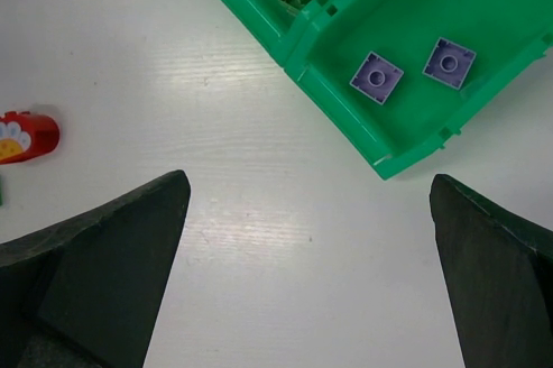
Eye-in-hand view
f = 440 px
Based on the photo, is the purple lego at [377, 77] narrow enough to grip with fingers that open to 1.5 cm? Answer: no
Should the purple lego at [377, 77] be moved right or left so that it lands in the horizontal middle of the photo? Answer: left
